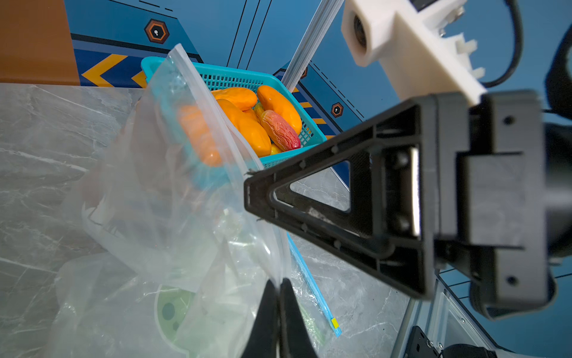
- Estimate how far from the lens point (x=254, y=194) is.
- Around 4.0 inches.
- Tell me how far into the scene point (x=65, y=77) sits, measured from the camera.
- Around 15.1 inches.
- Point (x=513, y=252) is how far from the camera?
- Around 2.5 inches.
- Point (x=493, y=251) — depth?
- Around 2.6 inches.
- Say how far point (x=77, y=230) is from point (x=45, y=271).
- Around 1.9 inches.
